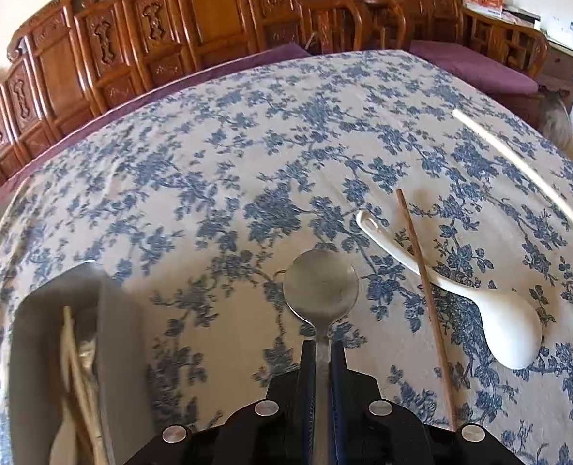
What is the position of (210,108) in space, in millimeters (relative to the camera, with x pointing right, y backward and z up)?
(-130, -456, 209)

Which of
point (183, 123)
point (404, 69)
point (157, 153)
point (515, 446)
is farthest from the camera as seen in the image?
point (404, 69)

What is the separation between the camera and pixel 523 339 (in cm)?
13.6

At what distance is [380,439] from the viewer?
61 millimetres

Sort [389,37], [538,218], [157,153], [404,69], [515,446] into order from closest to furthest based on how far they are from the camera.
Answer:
[515,446], [538,218], [157,153], [404,69], [389,37]

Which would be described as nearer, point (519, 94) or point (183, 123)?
point (183, 123)

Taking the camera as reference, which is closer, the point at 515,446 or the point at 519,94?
the point at 515,446

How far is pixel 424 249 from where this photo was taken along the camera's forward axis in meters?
0.214

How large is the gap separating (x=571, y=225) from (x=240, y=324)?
335 millimetres

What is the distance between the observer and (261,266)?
227mm

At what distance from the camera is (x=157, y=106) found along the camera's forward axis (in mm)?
528

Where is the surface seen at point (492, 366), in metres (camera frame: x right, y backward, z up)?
(0.134, -0.145, -0.084)

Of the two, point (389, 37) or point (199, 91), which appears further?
point (389, 37)

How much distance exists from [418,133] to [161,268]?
31.8cm

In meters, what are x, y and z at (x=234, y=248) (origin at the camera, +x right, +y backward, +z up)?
(-0.043, -0.244, -0.013)

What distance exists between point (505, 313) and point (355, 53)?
0.632 m

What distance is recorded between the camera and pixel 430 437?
0.192 feet

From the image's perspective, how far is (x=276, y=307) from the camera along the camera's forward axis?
0.203 metres

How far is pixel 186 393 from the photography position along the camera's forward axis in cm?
17.0

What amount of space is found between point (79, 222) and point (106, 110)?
102.5cm

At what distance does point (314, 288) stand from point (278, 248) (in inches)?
3.80

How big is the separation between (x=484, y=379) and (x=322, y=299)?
0.123m

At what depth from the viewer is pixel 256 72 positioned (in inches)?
21.65
